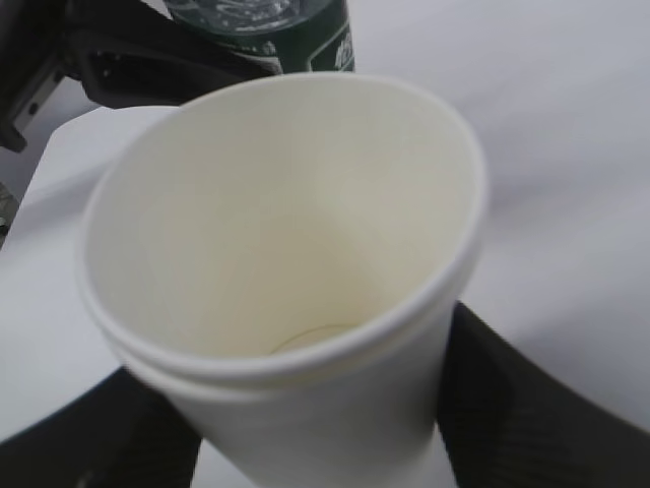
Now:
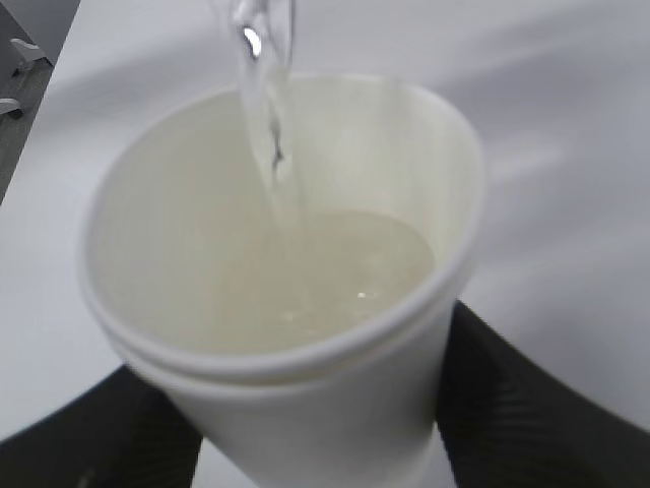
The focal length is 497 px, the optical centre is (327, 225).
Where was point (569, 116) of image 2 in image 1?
[491, 135]
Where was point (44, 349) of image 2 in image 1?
[33, 401]
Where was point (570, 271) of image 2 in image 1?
[519, 231]
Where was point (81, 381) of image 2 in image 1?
hidden
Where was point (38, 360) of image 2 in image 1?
[27, 412]
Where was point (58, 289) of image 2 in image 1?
[44, 350]
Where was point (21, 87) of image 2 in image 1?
out of view
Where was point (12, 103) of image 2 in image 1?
out of view
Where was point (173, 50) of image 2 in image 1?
hidden
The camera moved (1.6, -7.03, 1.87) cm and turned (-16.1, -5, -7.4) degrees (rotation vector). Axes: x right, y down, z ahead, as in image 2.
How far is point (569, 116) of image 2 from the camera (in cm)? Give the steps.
Match in image 1: (491, 135)
Lens distortion: small
With the camera's turn undone = (491, 135) rotated by (16.1, 5, 7.4) degrees = (580, 2)
Disparity in y = 2 - 116 = -114 px
Pixels from centre = 2 - 225 = -223 px
Depth = (focal length * move down - pixels from centre * move ahead) / disparity = (497 * (-7.03) - (-223) * 1.87) / (-114) = (-3493.91 - (-417.01)) / (-114) = -3076.9 / (-114) = 27.0 cm
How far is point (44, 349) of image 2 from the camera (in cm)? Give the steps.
Match in image 1: (33, 401)
Lens distortion: small
With the camera's turn undone = (33, 401) rotated by (16.1, 5, 7.4) degrees = (91, 218)
Disparity in y = 218 - 349 = -131 px
Pixels from centre = 218 - 225 = -7 px
Depth = (focal length * move down - pixels from centre * move ahead) / disparity = (497 * (-7.03) - (-7) * 1.87) / (-131) = (-3493.91 - (-13.09)) / (-131) = -3480.82 / (-131) = 26.6 cm
